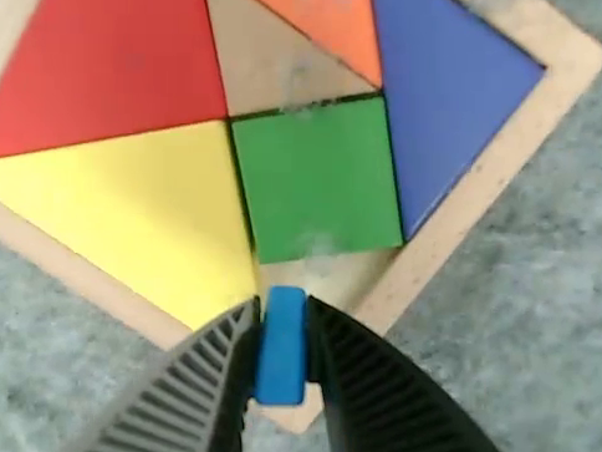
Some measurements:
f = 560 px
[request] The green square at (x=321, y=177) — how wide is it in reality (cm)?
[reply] 4
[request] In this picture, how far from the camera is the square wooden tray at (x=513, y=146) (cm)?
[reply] 13
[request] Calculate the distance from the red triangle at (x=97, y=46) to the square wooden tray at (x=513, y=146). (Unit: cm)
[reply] 10
